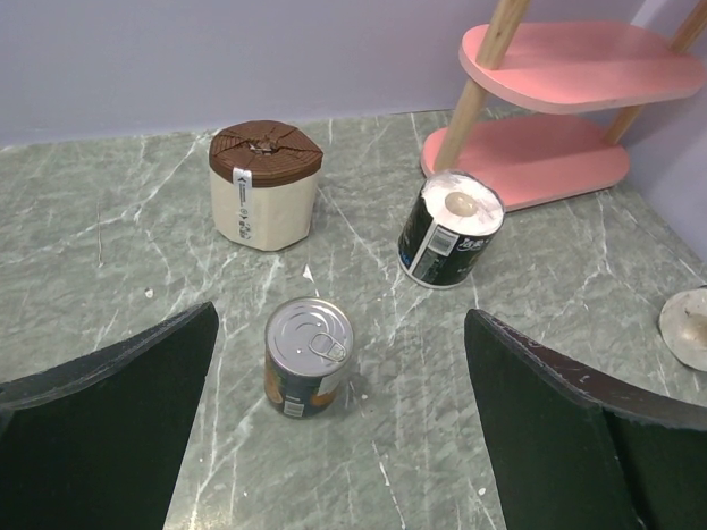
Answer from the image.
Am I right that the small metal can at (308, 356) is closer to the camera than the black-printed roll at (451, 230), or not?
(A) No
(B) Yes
(B) Yes
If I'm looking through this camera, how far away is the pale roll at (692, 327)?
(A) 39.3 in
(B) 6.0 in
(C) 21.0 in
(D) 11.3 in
(C) 21.0 in
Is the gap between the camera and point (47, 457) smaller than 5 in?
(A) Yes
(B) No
(A) Yes
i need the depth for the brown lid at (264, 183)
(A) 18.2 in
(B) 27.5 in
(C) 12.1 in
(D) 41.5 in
(A) 18.2 in
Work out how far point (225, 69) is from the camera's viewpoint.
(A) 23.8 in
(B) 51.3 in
(A) 23.8 in
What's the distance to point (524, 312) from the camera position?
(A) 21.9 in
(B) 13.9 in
(A) 21.9 in
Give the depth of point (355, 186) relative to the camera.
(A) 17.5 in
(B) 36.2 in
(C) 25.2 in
(C) 25.2 in
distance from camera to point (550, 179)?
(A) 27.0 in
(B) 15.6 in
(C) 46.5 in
(A) 27.0 in
